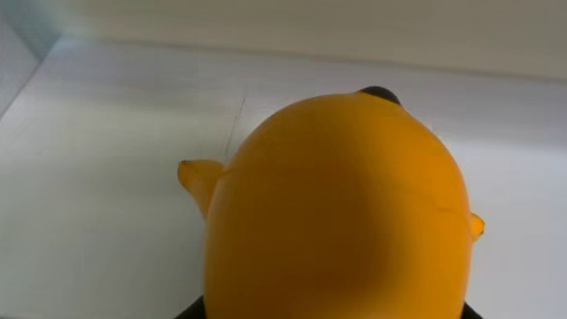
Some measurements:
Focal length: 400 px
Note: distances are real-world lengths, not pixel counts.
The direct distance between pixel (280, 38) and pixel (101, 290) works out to 18.7cm.
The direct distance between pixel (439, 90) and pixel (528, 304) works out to 13.7cm.
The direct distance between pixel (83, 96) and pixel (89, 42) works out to 5.6cm.
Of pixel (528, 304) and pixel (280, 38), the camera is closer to pixel (528, 304).
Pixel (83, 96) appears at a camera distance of 27.6cm.
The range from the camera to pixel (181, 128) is 25.5cm.
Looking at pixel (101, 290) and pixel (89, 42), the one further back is pixel (89, 42).
